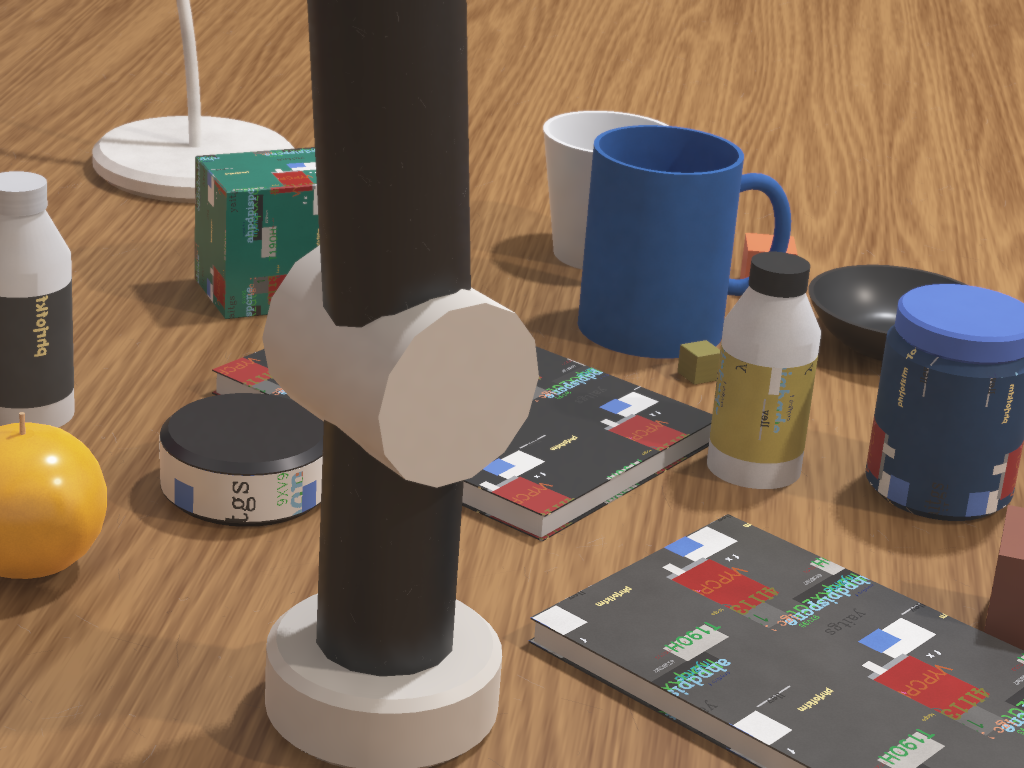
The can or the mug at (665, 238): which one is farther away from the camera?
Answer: The mug.
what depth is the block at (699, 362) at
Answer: 47.1 inches.
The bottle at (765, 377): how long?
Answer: 4.9 inches.
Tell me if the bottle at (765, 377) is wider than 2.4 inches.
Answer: No.
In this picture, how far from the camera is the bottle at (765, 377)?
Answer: 41.8 inches.
